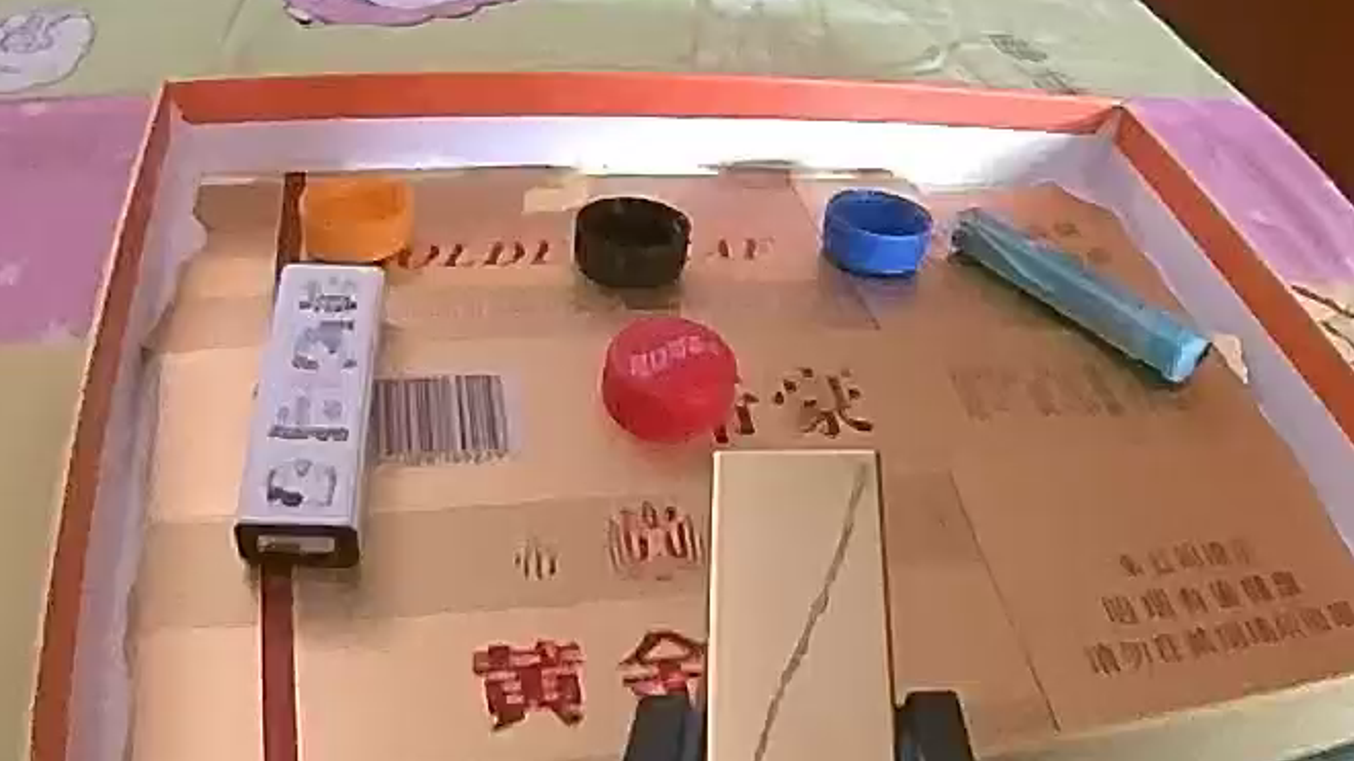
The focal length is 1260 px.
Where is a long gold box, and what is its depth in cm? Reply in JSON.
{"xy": [801, 632], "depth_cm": 11.9}
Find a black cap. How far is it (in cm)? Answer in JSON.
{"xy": [630, 238], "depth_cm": 33.3}
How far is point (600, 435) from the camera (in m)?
0.27
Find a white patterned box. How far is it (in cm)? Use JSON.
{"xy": [314, 413], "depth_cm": 24.4}
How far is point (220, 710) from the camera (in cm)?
20.6
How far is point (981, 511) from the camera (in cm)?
28.2
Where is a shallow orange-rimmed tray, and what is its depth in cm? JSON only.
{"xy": [612, 97], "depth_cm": 35.0}
